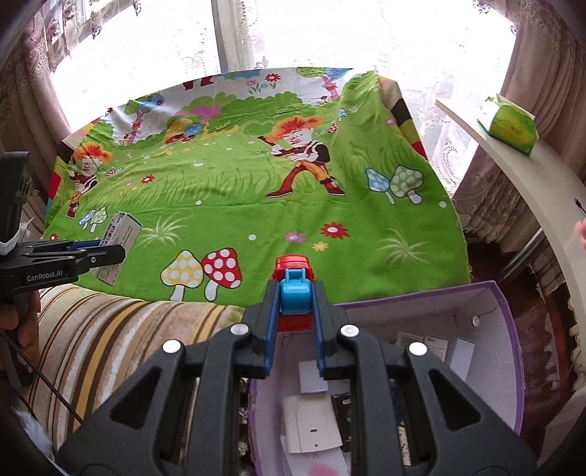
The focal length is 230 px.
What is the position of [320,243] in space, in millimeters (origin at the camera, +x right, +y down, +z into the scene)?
(30, 19, 274)

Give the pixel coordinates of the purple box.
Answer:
[509, 322]

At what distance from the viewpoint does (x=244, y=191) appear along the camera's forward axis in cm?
35.2

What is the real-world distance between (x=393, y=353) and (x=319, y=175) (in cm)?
33.0

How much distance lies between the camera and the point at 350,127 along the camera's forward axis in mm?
376

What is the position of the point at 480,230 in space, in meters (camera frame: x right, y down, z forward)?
(0.900, 0.016, 0.830)

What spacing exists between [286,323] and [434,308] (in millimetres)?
237

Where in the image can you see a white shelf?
(531, 183)

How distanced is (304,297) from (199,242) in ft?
0.74

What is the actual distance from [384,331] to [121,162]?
2.411 feet

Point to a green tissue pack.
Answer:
(509, 126)

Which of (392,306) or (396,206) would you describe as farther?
(396,206)

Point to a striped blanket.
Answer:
[110,330]

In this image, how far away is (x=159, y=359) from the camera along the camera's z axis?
5.6cm

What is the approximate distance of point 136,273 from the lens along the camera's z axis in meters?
0.26

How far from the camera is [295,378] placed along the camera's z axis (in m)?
0.25

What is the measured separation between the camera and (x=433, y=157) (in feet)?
2.36

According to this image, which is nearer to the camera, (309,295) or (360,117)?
(309,295)

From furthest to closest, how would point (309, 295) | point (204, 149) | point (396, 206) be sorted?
1. point (204, 149)
2. point (396, 206)
3. point (309, 295)

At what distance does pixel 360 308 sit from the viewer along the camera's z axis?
221 millimetres

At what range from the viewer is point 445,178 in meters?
0.81
